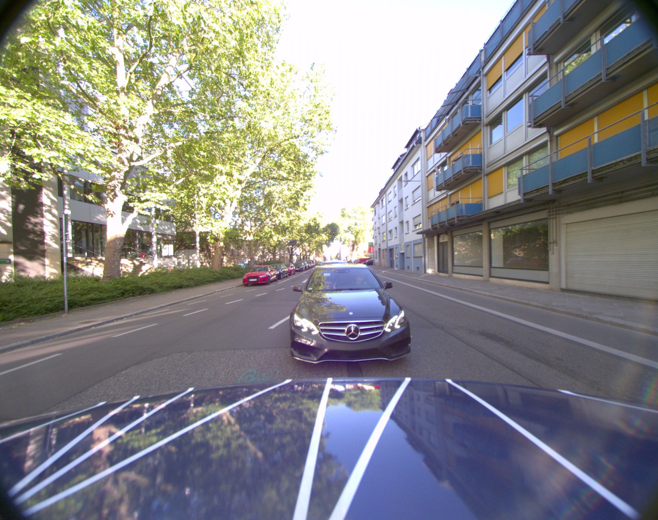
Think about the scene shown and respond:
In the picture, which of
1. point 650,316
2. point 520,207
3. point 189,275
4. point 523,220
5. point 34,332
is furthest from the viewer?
point 189,275

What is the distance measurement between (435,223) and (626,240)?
9.68 m

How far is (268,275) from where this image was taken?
1655cm

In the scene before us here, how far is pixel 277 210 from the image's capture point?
108 feet

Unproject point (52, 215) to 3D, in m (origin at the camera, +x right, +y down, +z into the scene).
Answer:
(-16.71, -2.81, 13.90)

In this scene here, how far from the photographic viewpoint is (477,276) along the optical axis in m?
14.0

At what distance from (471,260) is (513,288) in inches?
233

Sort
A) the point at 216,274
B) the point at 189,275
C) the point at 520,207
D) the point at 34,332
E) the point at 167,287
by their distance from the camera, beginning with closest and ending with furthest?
the point at 34,332 → the point at 520,207 → the point at 167,287 → the point at 189,275 → the point at 216,274

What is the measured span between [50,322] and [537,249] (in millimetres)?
25472

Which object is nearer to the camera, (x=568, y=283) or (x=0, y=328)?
(x=0, y=328)

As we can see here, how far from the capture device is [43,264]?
1339cm

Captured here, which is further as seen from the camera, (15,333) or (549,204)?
(549,204)

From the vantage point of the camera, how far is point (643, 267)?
650 centimetres

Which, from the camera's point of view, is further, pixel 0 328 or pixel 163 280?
pixel 163 280

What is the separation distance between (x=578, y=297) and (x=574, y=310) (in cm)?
223

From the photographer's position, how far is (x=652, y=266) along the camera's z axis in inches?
250

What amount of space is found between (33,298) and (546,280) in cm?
1823

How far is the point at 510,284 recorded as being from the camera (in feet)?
37.2

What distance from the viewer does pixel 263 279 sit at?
52.2 ft

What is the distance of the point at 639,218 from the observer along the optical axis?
259 inches

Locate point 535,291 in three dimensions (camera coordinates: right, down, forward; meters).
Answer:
(8.76, 1.25, 9.87)

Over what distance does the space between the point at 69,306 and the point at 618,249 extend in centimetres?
1757

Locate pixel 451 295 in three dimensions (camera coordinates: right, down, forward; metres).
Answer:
(5.60, 1.51, 10.70)
